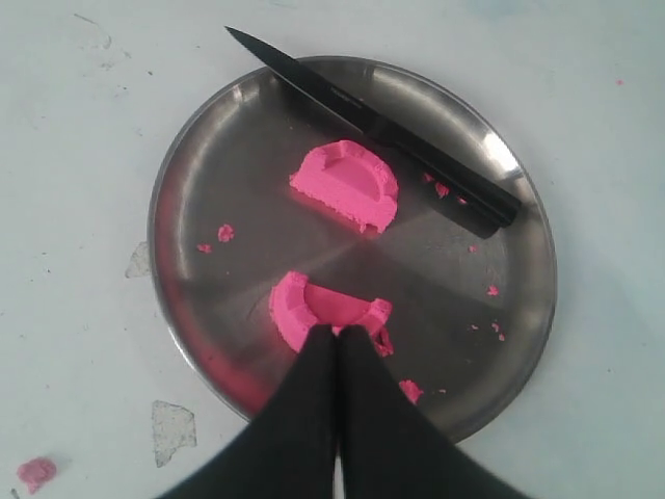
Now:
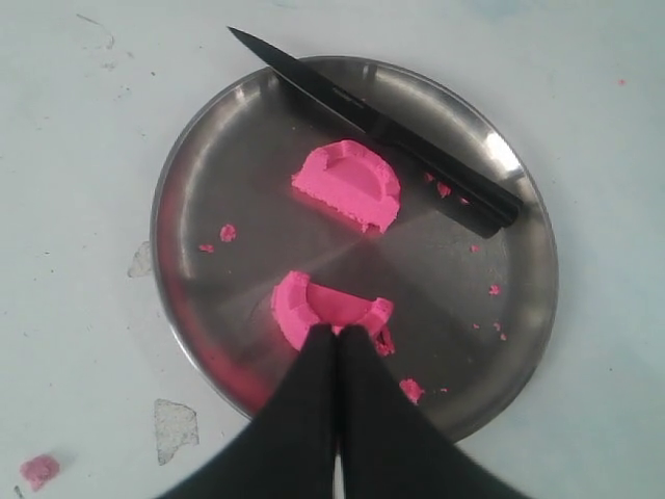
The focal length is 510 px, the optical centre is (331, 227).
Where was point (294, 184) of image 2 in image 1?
[292, 184]
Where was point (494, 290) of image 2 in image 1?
[492, 291]
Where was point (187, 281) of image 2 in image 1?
[184, 281]
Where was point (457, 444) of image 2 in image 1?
[457, 445]
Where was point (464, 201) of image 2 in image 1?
[463, 201]
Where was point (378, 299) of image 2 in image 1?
[377, 300]
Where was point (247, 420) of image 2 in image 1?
[246, 422]
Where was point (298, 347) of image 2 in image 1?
[297, 348]
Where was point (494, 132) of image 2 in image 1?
[492, 132]
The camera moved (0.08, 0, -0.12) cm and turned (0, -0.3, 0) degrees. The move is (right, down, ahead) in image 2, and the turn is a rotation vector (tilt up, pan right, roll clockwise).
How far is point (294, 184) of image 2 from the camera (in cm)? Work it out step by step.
In image 1: (292, 184)
Lens distortion: small
Without the rotation = (292, 184) rotated by (0, 0.3, 0) degrees = (295, 184)
Parallax in x = 295 − 294 = 1 px, too small to triangulate
Estimated depth ≈ 33.6 cm
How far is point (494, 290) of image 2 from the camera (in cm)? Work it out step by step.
In image 1: (492, 291)
Lens distortion: small
Without the rotation = (492, 291) rotated by (0, 0.3, 0) degrees = (495, 291)
Parallax in x = 495 − 494 = 1 px, too small to triangulate
Estimated depth ≈ 34.9 cm
